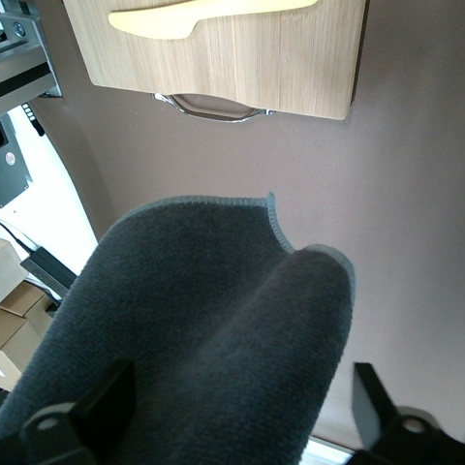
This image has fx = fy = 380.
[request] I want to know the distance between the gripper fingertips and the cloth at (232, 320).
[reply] 25 millimetres
